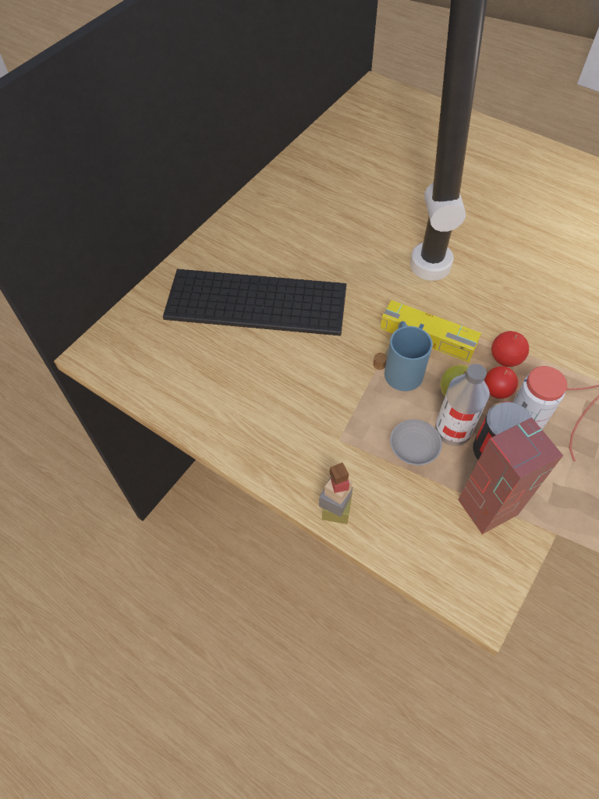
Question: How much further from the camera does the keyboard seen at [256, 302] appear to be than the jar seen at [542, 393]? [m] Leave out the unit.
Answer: 0.24

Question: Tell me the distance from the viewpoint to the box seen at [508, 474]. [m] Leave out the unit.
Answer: 0.88

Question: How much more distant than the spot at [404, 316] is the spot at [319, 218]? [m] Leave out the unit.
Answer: 0.20

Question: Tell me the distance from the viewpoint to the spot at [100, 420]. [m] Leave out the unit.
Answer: 1.47

